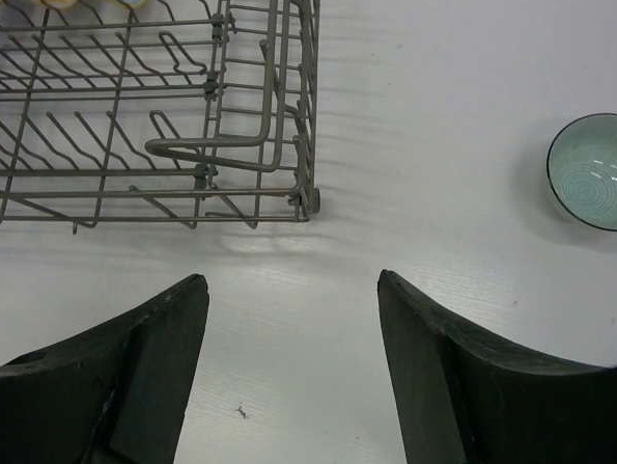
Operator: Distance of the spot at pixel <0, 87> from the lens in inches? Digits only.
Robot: 18.9
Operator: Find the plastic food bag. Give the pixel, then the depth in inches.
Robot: no plastic food bag in view
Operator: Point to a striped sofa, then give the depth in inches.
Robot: not found
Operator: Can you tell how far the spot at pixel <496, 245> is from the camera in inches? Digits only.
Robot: 16.5
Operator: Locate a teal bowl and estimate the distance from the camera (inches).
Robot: <595, 171>, 15.8 inches
